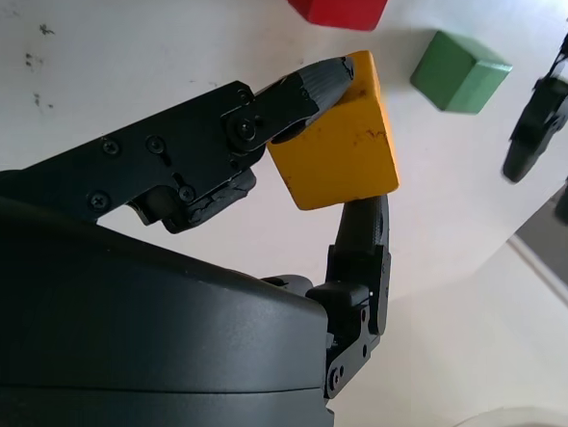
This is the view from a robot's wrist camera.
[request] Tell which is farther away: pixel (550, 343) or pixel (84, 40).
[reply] Pixel (550, 343).
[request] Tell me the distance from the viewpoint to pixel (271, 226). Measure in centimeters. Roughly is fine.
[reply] 40 cm.
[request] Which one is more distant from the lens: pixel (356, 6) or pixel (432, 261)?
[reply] Pixel (432, 261).
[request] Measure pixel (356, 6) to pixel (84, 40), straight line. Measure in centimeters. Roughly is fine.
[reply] 15 cm.
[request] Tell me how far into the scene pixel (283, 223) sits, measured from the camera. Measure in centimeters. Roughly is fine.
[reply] 41 cm.
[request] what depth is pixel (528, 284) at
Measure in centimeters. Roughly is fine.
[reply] 94 cm.
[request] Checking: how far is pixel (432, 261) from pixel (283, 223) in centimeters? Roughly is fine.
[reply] 37 cm.
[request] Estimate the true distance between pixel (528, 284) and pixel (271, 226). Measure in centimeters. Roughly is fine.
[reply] 85 cm.
